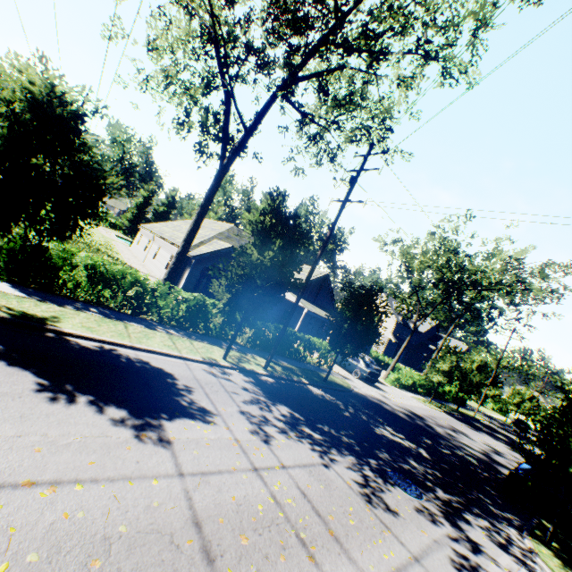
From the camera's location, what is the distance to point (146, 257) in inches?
1225

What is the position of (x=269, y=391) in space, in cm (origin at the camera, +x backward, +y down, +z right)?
(-1135, 420, -66)

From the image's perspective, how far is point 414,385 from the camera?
30.5 metres

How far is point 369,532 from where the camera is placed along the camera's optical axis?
609 centimetres

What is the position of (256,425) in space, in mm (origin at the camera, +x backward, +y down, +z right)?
(-8234, 4027, -862)

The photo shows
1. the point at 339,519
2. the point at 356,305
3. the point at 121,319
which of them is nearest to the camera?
the point at 339,519

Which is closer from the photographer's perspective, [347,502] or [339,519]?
[339,519]

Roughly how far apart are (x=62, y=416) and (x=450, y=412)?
107ft

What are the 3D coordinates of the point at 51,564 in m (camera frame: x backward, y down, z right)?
(-3.16, 3.08, -2.60)

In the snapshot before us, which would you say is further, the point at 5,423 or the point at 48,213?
the point at 48,213

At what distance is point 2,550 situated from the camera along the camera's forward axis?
309 centimetres

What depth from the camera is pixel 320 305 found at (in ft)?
109

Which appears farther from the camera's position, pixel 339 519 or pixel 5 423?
pixel 339 519

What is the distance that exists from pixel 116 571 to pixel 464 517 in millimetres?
9865

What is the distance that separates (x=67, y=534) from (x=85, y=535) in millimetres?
202

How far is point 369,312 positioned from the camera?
16109mm

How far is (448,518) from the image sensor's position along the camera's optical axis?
8164mm

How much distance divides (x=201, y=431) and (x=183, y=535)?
8.81 ft

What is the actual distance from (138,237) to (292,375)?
32.7m

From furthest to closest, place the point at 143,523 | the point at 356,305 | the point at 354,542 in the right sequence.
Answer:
the point at 356,305 > the point at 354,542 > the point at 143,523

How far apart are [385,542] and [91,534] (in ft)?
18.4

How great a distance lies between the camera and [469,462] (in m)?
14.8

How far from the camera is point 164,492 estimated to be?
471 centimetres
